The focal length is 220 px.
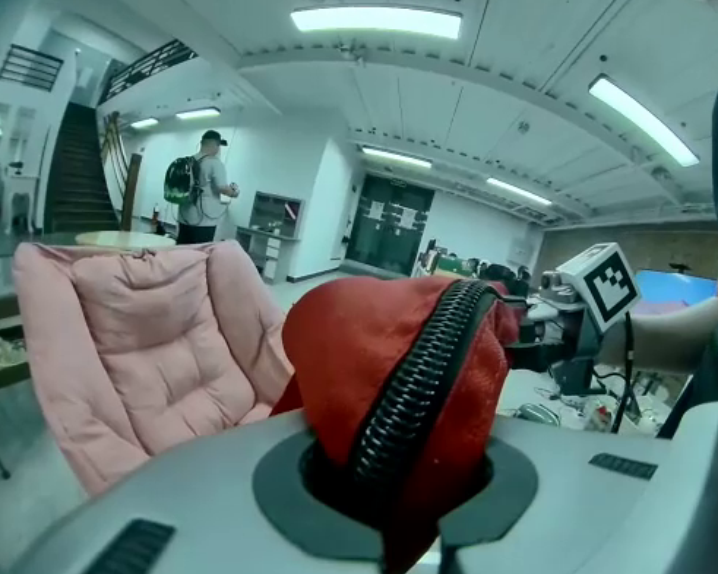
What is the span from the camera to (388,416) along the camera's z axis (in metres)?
0.067

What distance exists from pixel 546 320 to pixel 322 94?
3.909m

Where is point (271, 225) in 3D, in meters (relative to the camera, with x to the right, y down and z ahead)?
(-1.407, -0.977, 3.397)

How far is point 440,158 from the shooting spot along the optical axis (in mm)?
3460

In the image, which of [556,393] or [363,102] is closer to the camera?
[556,393]

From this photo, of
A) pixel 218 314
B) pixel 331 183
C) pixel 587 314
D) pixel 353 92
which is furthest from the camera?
pixel 331 183

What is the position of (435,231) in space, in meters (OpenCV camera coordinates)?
(1.699, -1.271, 4.720)

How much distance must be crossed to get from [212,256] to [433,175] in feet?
15.478

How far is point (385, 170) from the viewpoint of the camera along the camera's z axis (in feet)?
15.233

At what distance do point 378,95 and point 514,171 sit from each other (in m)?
2.678

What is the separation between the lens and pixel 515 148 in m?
2.488

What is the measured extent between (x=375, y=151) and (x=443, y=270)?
265.4cm

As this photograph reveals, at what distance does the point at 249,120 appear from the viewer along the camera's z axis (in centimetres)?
330.4

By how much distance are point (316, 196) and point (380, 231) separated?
1.977 meters

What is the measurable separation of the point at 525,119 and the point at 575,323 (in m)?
3.144

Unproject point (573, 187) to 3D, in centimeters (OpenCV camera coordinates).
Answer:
(364.2, -177.4, 259.9)

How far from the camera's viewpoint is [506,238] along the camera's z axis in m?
4.381

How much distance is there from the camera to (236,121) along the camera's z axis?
3349mm

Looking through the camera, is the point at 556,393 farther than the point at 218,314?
Yes

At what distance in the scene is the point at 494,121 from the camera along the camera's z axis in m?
2.142

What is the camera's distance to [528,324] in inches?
7.17

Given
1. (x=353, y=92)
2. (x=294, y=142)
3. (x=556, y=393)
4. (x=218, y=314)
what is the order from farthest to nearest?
1. (x=294, y=142)
2. (x=353, y=92)
3. (x=556, y=393)
4. (x=218, y=314)
